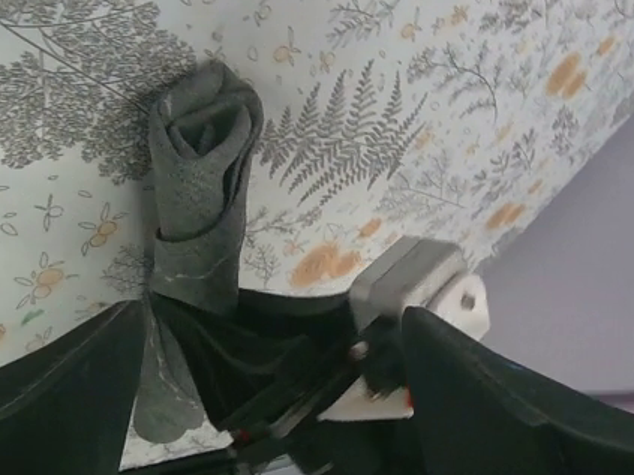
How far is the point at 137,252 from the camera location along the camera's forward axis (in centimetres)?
31.0

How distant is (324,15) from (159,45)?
3.45 inches

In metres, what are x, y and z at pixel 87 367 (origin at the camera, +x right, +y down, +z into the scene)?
(-0.041, 0.024, 0.103)

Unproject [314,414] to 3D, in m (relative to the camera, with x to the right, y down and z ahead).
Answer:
(-0.001, 0.071, 0.235)

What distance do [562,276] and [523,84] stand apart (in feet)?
1.174

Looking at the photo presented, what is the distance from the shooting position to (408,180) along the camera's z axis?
45.4cm

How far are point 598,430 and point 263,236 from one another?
0.312 meters

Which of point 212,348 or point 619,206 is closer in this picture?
point 212,348

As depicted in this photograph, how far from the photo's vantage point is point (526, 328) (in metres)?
0.762

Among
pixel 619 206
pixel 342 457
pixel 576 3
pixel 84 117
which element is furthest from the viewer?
pixel 619 206

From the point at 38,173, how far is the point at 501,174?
1.450 feet

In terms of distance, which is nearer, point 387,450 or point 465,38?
point 387,450

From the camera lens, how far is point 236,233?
0.932 feet

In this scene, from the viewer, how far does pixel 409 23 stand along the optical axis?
0.329 m

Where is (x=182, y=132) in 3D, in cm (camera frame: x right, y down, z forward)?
(-5.8, -4.5, 25.0)

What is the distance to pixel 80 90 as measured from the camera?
0.225 metres

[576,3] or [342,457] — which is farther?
[576,3]

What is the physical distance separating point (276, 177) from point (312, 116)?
0.042 meters

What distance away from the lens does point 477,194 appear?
56.3 centimetres

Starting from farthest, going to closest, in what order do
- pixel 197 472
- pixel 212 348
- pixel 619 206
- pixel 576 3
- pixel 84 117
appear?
pixel 619 206, pixel 197 472, pixel 576 3, pixel 212 348, pixel 84 117

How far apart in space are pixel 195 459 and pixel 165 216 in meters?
0.374

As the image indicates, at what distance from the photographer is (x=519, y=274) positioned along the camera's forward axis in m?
0.775

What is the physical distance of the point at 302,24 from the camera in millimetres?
278
